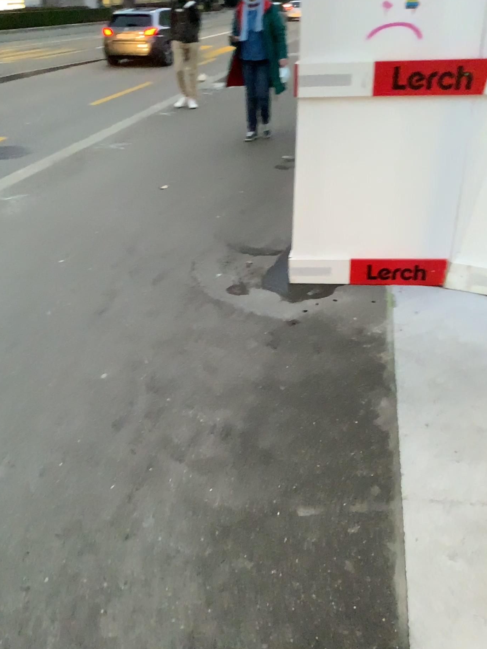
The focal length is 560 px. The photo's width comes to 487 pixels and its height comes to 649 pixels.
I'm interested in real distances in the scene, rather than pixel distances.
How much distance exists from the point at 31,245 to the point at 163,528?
9.28 feet

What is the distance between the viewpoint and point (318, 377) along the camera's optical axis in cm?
235

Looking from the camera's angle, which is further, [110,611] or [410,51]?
[410,51]

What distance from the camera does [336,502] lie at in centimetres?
176

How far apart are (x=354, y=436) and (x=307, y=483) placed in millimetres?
300

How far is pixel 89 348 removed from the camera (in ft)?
8.73

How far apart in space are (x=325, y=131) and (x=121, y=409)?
5.37ft

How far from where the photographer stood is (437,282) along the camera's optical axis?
9.88 feet

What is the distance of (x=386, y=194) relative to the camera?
2.85 metres

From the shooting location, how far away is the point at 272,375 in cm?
239

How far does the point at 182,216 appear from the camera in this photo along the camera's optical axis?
14.0 feet

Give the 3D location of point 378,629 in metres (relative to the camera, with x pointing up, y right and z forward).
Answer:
(-0.75, 0.33, 1.39)

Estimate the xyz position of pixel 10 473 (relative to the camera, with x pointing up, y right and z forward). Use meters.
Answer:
(-0.52, -0.81, 1.95)

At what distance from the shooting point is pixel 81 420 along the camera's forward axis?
2190mm

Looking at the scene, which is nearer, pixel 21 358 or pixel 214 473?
pixel 214 473

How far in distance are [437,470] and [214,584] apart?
0.82 m

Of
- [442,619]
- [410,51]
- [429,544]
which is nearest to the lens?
[442,619]

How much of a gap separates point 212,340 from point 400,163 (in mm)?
1268

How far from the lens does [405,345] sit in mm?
2534

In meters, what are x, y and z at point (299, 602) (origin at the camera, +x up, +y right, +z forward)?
(-0.73, 0.15, 1.47)

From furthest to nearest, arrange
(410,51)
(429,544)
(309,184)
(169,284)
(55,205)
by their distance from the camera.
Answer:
(55,205), (169,284), (309,184), (410,51), (429,544)

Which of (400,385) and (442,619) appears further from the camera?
(400,385)

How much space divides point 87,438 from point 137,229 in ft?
7.47
